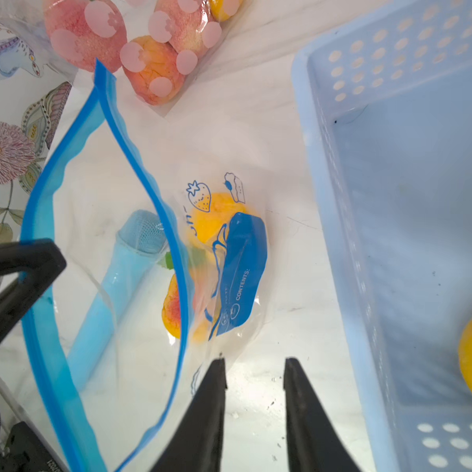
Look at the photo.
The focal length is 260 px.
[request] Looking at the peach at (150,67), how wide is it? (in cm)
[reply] 5.6 cm.
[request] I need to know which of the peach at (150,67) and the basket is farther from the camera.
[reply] The peach.
